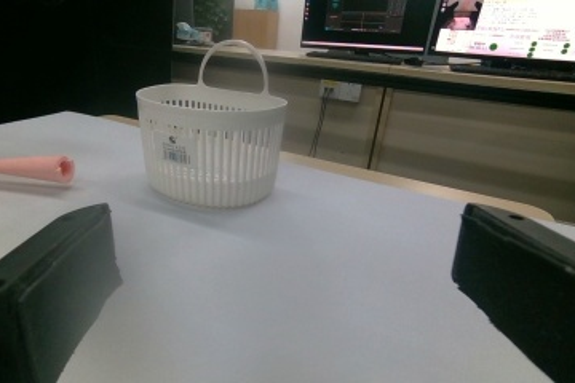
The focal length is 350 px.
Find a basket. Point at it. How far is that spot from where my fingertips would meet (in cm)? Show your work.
Where the fingertips would meet: pixel (279, 211), depth ≈ 11.2 cm
Basket: pixel (210, 144), depth ≈ 31.5 cm
Ahead = object depth - fingertip depth = 31.5 - 11.2 = 20.3 cm
Right of the fingertips ≈ -4.7 cm
Down from the fingertips ≈ -4.9 cm
Straight-line distance = sqrt(ahead^2 + right^2 + down^2) = sqrt(20.3^2 + (-4.7)^2 + (-4.9)^2) = 21.4 cm
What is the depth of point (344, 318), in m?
0.23
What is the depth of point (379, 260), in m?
0.28
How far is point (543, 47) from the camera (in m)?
1.35
